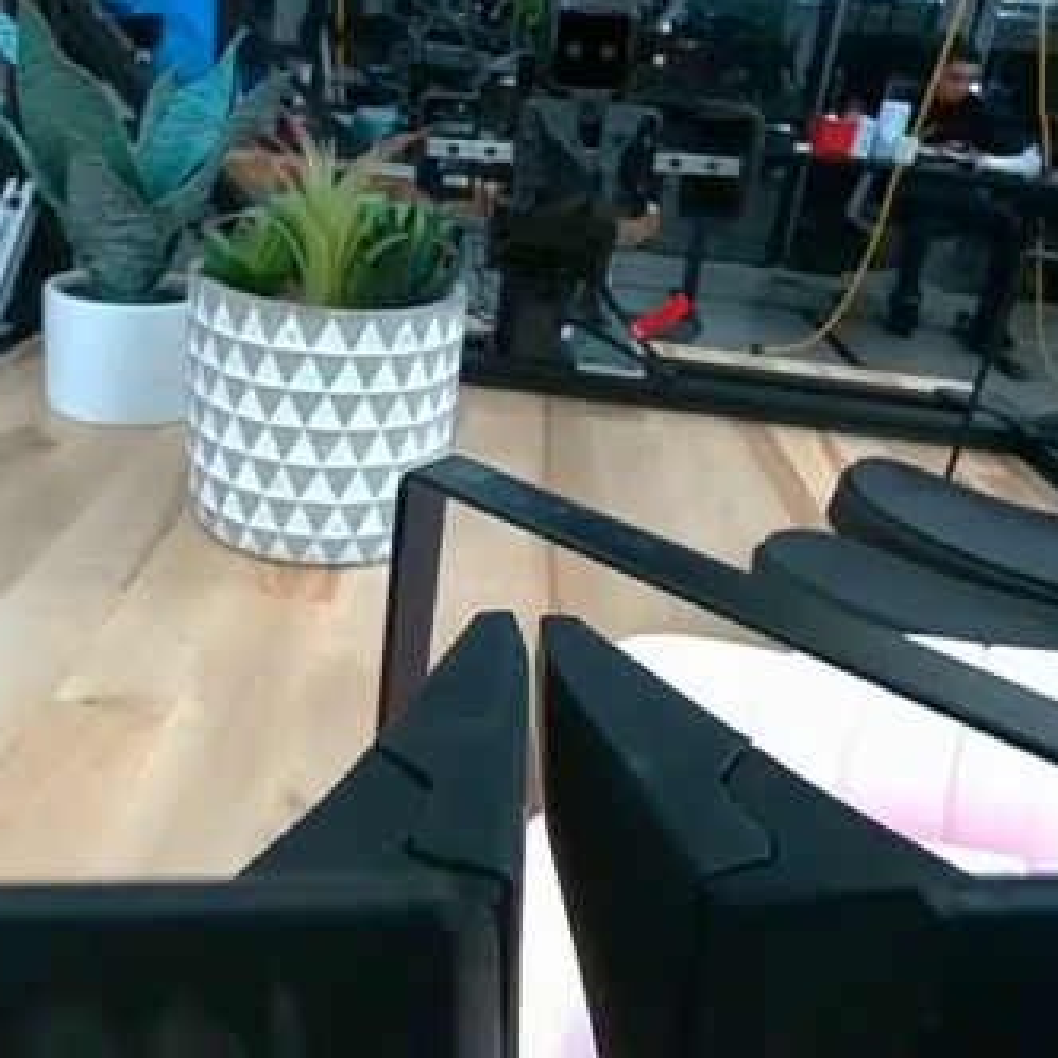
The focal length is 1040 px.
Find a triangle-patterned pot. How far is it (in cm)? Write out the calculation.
Pixel: (320, 384)
Endpoints: (189, 414), (449, 432)
Size in the image = sqrt((449 - 189)^2 + (432 - 414)^2) = 261 px
Actual size ≈ 12.3 cm
Distance from the camera = focal length * actual size / size in the image = 1040 * 12.3 / 261 = 49.0 cm
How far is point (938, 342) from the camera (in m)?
4.894
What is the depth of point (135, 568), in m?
0.472
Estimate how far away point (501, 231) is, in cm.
73.1
